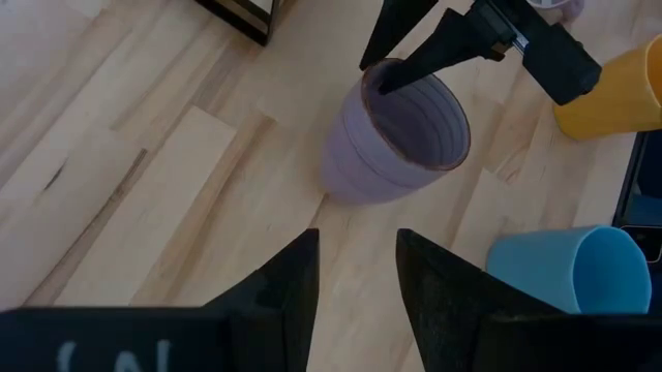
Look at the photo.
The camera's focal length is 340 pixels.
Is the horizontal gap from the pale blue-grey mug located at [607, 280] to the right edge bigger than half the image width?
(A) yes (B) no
(B)
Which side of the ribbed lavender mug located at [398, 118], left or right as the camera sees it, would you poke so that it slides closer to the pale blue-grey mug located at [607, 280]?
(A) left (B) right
(A)
